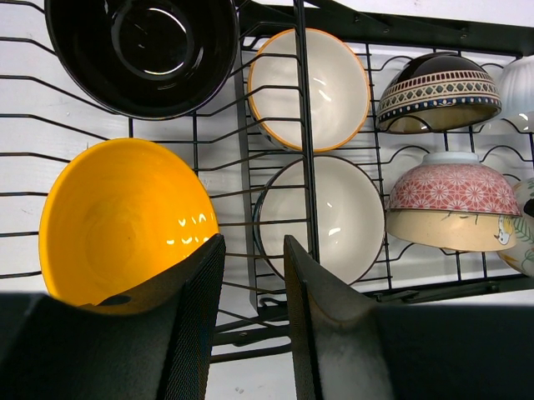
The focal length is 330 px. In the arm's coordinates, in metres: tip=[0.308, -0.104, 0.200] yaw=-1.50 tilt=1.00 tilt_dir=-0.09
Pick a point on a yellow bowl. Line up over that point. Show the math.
Yellow bowl: pixel (128, 210)
Where the gripper would land: (215, 237)
Gap right in the image ≈ -0.068 m
Gap up in the image ≈ 0.018 m
Image right, in the arm's axes = (cos(yaw), sin(yaw)) = (cos(-1.50), sin(-1.50)) = (0.071, -0.997)
Image up, in the arm's axes = (-sin(yaw), cos(yaw)) = (0.997, 0.071)
Move = gap right * image right + gap up * image up = -0.068 * (0.071, -0.997) + 0.018 * (0.997, 0.071) = (0.013, 0.069) m
Goal = tip + move = (0.308, -0.104) + (0.013, 0.069) = (0.321, -0.035) m
Distance to move = sqrt(0.013^2 + 0.069^2) = 0.070 m
Already lined up (within 0.02 m)? 0.070 >= 0.02, so no
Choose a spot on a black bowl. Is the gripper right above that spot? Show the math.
Black bowl: pixel (151, 58)
Where the gripper would land: (215, 237)
Gap right in the image ≈ -0.060 m
Gap up in the image ≈ 0.135 m
Image right, in the arm's axes = (cos(yaw), sin(yaw)) = (cos(-1.50), sin(-1.50)) = (0.071, -0.997)
Image up, in the arm's axes = (-sin(yaw), cos(yaw)) = (0.997, 0.071)
Move = gap right * image right + gap up * image up = -0.060 * (0.071, -0.997) + 0.135 * (0.997, 0.071) = (0.130, 0.069) m
Goal = tip + move = (0.308, -0.104) + (0.130, 0.069) = (0.438, -0.035) m
Distance to move = sqrt(0.130^2 + 0.069^2) = 0.147 m
Lined up (within 0.02 m)? 0.147 >= 0.02, so no
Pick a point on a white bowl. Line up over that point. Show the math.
White bowl: pixel (340, 95)
Where the gripper would land: (215, 237)
Gap right in the image ≈ 0.110 m
Gap up in the image ≈ 0.137 m
Image right, in the arm's axes = (cos(yaw), sin(yaw)) = (cos(-1.50), sin(-1.50)) = (0.071, -0.997)
Image up, in the arm's axes = (-sin(yaw), cos(yaw)) = (0.997, 0.071)
Move = gap right * image right + gap up * image up = 0.110 * (0.071, -0.997) + 0.137 * (0.997, 0.071) = (0.144, -0.100) m
Goal = tip + move = (0.308, -0.104) + (0.144, -0.100) = (0.452, -0.204) m
Distance to move = sqrt(0.144^2 + (-0.100)^2) = 0.175 m
Already lined up (within 0.02 m)? 0.175 >= 0.02, so no
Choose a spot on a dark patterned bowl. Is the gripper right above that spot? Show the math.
Dark patterned bowl: pixel (442, 92)
Where the gripper would land: (215, 237)
Gap right in the image ≈ 0.180 m
Gap up in the image ≈ 0.126 m
Image right, in the arm's axes = (cos(yaw), sin(yaw)) = (cos(-1.50), sin(-1.50)) = (0.071, -0.997)
Image up, in the arm's axes = (-sin(yaw), cos(yaw)) = (0.997, 0.071)
Move = gap right * image right + gap up * image up = 0.180 * (0.071, -0.997) + 0.126 * (0.997, 0.071) = (0.138, -0.171) m
Goal = tip + move = (0.308, -0.104) + (0.138, -0.171) = (0.446, -0.275) m
Distance to move = sqrt(0.138^2 + (-0.171)^2) = 0.220 m
Lined up (within 0.02 m)? 0.220 >= 0.02, so no
